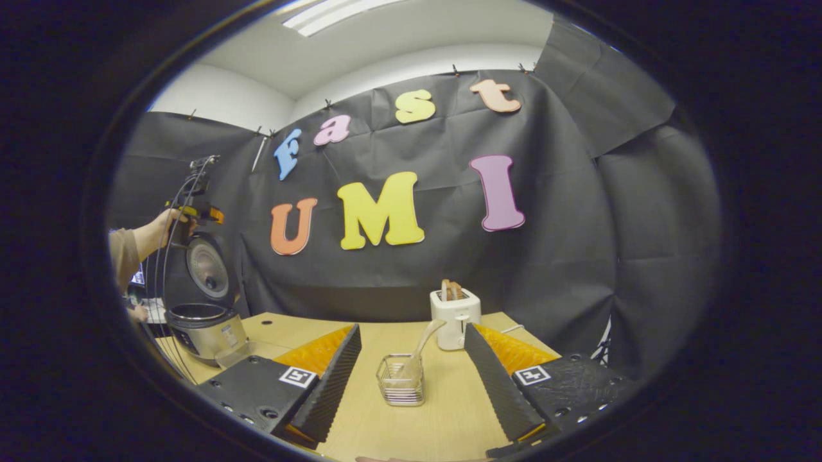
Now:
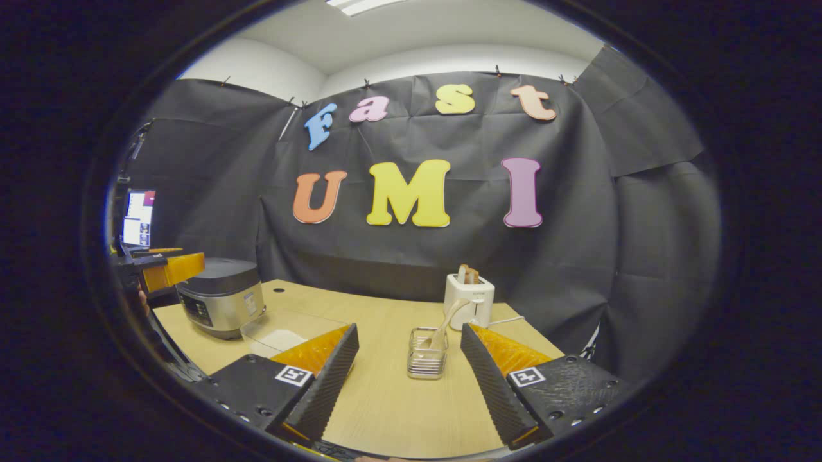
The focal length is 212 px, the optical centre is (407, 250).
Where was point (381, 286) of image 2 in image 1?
[366, 311]
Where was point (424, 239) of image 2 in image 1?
[401, 257]
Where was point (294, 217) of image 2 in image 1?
[273, 250]
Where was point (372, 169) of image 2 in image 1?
[340, 192]
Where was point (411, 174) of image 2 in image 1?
[379, 191]
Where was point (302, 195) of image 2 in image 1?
[278, 227]
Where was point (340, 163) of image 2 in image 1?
[309, 190]
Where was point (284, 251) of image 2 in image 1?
[269, 285]
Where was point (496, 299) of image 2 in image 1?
[486, 311]
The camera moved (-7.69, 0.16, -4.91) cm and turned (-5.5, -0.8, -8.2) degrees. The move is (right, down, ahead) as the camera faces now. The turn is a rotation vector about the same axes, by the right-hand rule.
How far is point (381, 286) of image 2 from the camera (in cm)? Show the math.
Match in image 1: (366, 311)
Lens distortion: too large to triangulate
Estimated depth ≈ 89.5 cm
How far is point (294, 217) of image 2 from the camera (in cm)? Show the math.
Match in image 1: (273, 250)
Lens distortion: too large to triangulate
Estimated depth ≈ 102.2 cm
